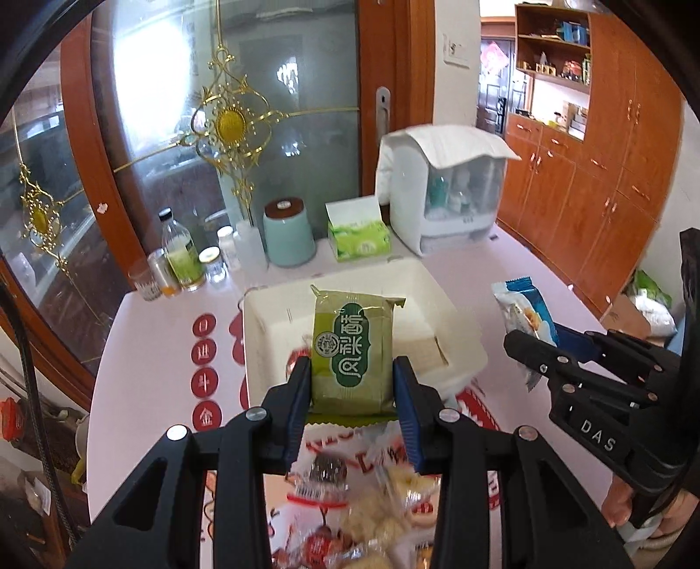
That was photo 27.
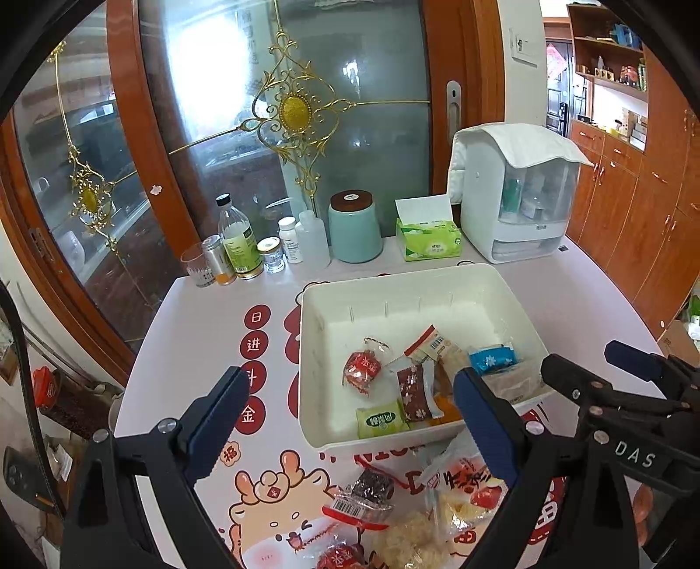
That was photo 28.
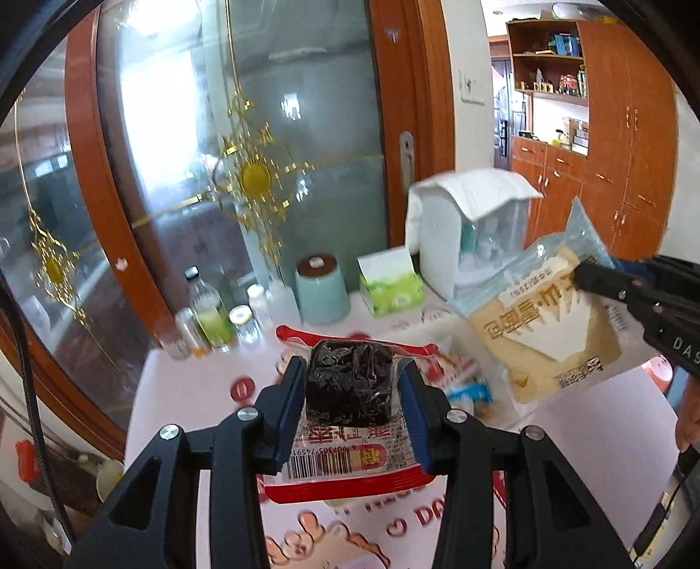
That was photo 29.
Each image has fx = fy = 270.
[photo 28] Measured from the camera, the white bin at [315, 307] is 43 cm away.
